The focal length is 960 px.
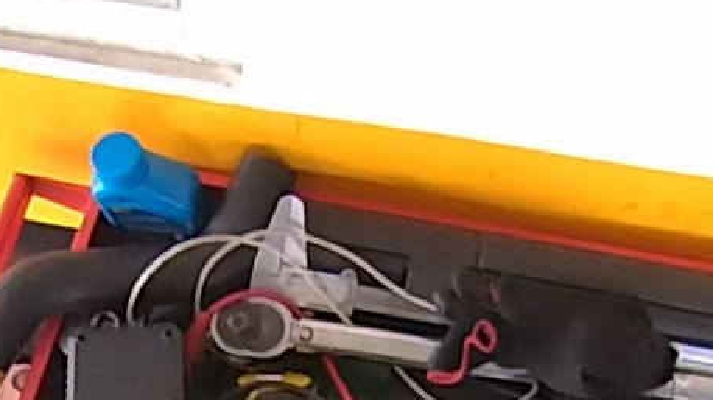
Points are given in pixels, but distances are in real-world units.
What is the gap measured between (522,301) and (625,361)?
7.8cm

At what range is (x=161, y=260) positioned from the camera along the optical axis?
0.68 meters

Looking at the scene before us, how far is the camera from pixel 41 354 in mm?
688

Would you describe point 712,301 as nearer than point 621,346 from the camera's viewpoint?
No

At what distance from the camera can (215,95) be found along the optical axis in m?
0.69

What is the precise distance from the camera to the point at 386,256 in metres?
0.73

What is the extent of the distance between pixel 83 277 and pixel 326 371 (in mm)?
193

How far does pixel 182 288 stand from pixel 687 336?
1.225 ft

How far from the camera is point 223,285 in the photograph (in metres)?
0.72

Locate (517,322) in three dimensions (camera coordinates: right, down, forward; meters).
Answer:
(0.112, 0.086, 0.683)

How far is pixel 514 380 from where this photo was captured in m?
0.71

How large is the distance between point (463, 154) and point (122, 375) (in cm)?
30.4

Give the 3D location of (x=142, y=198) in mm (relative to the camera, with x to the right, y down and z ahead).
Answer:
(-161, -2, 711)

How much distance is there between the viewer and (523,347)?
2.225 ft

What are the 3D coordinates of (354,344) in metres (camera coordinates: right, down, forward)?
(-0.002, 0.109, 0.721)

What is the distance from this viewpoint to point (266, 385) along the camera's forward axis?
68.5cm

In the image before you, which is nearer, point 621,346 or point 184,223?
point 621,346

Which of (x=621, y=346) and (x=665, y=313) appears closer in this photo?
(x=621, y=346)

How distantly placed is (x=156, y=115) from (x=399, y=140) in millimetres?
186

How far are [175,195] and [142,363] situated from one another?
0.445 feet

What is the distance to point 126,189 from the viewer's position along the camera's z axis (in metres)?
0.70
